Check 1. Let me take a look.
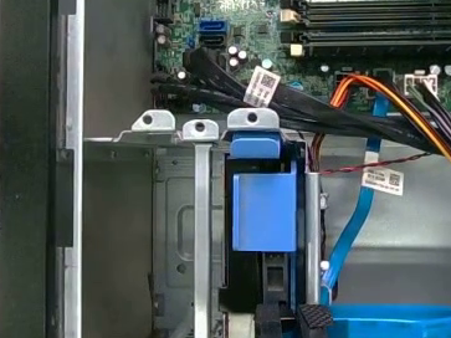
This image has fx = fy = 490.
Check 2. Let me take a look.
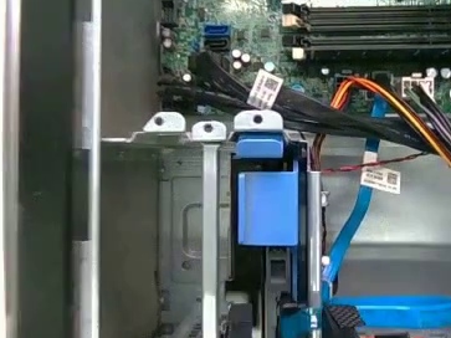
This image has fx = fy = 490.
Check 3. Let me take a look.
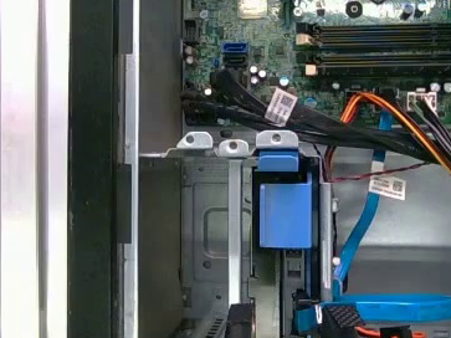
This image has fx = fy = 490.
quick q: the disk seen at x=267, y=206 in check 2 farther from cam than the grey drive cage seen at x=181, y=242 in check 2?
nope

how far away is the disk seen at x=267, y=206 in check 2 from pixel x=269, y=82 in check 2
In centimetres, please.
8.7 centimeters

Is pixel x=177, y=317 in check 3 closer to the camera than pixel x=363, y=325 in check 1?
nope

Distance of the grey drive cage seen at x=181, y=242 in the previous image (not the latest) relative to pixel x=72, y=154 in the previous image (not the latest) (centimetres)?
17.6 centimeters

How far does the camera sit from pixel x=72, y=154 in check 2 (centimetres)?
17.4 centimeters

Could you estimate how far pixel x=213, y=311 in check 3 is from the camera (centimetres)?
36.4 centimeters

